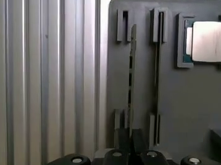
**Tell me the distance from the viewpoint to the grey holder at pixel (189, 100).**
10.6 inches

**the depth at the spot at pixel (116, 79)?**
10.6 inches

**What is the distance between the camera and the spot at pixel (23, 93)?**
10.9 inches

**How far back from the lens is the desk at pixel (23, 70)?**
10.8 inches

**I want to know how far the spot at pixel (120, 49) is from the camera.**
10.4 inches

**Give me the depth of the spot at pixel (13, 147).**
11.1 inches

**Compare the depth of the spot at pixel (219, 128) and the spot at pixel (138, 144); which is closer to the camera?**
the spot at pixel (138, 144)

